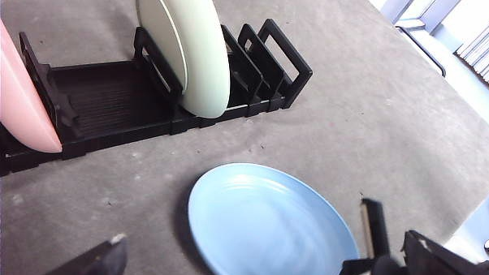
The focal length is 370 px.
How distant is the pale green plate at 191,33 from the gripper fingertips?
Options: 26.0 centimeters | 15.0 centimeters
26.0 centimeters
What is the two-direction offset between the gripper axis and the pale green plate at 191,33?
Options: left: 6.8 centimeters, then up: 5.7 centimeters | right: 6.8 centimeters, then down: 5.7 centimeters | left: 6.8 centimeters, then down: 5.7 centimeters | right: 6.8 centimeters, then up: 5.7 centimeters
left: 6.8 centimeters, then up: 5.7 centimeters
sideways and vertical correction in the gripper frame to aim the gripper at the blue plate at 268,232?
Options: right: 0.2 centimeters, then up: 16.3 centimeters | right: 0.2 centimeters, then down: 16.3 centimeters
right: 0.2 centimeters, then down: 16.3 centimeters
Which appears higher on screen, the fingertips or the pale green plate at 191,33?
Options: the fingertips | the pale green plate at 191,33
the pale green plate at 191,33
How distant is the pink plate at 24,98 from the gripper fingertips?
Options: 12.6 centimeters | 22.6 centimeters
22.6 centimeters
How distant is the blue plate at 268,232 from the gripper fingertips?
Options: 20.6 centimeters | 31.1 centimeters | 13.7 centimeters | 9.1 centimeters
31.1 centimeters
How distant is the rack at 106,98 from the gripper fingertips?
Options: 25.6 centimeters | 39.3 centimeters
39.3 centimeters
